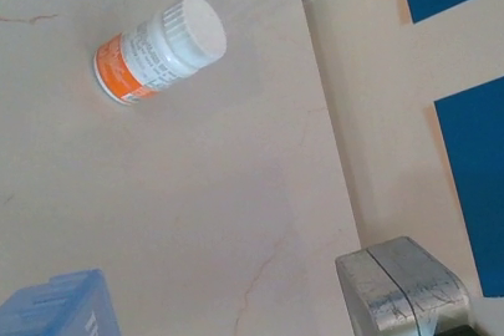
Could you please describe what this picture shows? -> A white bottle with an orange and white label lies on a pale, faintly veined surface, with a blue plastic object, a metal gripper and dark blue panels at the edges.
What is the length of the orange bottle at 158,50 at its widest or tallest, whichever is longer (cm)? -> 8.9 cm
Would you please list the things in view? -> Bottle, blue plastic object, metal gripper, dark blue panels
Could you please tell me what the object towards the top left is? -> It is a small white bottle with a ribbed cap and an orange and white label.
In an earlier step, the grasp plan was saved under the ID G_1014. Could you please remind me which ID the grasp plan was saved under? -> G_1014
